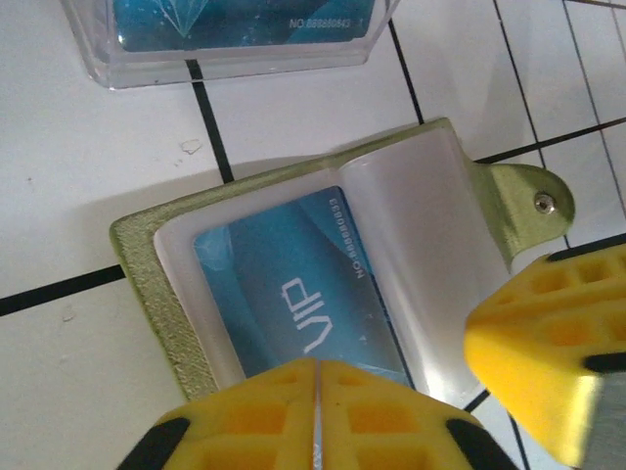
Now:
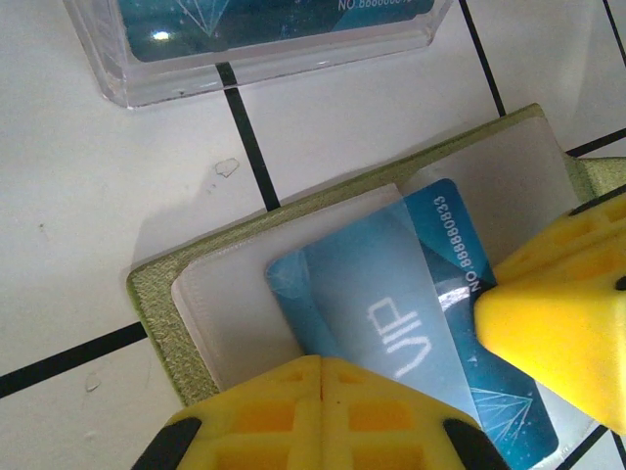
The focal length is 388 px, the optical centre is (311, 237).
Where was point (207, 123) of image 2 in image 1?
[176, 108]
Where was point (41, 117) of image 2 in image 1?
[33, 88]
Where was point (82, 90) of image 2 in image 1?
[70, 69]
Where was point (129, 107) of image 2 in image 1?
[111, 88]
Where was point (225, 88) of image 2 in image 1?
[193, 81]
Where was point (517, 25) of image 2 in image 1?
[436, 55]
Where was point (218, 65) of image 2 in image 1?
[188, 61]
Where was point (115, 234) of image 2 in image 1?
[94, 192]
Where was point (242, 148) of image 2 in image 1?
[205, 131]
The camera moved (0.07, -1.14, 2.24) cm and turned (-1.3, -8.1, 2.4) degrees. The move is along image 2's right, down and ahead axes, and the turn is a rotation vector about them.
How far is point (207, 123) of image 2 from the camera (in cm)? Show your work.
Match in image 1: (176, 108)
Lens distortion: small
Without the rotation = (176, 108) rotated by (1.3, 8.1, -2.4) degrees = (229, 108)
Parallax in x = 229 - 207 = 22 px
Pixels from centre = 229 - 311 = -82 px
Depth = (focal length * move right - pixels from centre * move ahead) / parallax = (388 * 0.07 - (-82) * 2.24) / 22 = (27.16 - (-183.68)) / 22 = 210.84 / 22 = 9.6 cm
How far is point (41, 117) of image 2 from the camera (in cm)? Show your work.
Match in image 1: (33, 88)
Lens distortion: small
Without the rotation = (33, 88) rotated by (1.3, 8.1, -2.4) degrees = (102, 101)
Parallax in x = 102 - 41 = 61 px
Pixels from centre = 102 - 311 = -209 px
Depth = (focal length * move right - pixels from centre * move ahead) / parallax = (388 * 0.07 - (-209) * 2.24) / 61 = (27.16 - (-468.16)) / 61 = 495.32 / 61 = 8.1 cm
